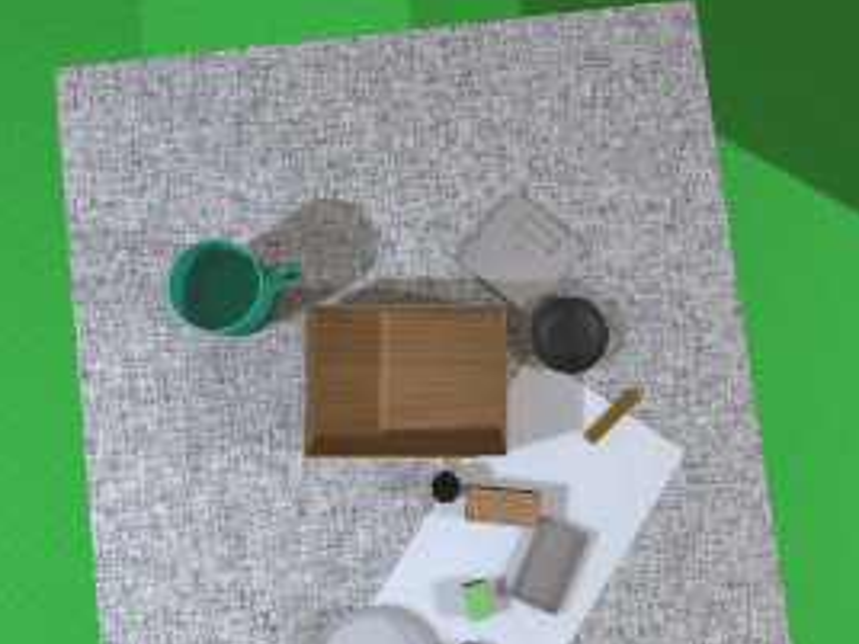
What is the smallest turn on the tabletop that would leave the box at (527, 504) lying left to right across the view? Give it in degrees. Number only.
6

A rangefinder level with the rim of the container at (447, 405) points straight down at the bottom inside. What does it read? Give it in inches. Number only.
3

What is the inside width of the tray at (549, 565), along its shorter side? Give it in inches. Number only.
2

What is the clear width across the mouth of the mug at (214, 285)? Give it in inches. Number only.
4

